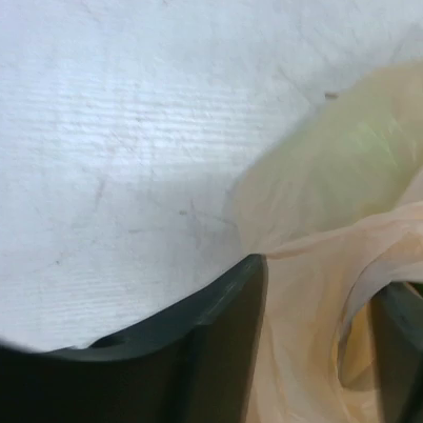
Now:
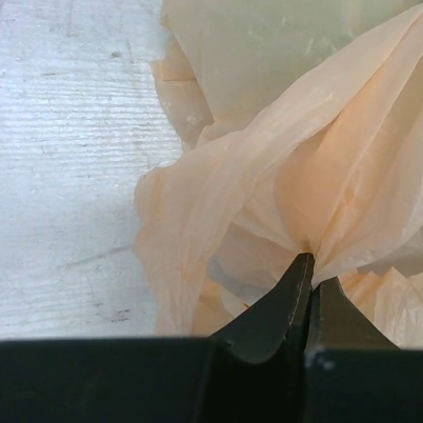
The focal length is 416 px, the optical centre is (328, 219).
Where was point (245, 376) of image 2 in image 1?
on the gripper
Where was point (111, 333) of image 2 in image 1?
hidden
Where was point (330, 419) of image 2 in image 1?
on the gripper
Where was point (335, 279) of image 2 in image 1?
on the gripper
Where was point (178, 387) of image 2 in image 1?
on the gripper
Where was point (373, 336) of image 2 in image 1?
on the gripper
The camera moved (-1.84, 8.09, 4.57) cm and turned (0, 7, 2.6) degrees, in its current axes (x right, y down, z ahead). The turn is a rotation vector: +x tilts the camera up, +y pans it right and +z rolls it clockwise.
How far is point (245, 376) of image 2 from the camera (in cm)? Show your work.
Match in image 1: it moves with the camera, so can't triangulate
Depth ≈ 4.2 cm
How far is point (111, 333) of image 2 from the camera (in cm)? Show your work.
Match in image 1: hidden, so can't triangulate
Depth ≈ 21.2 cm
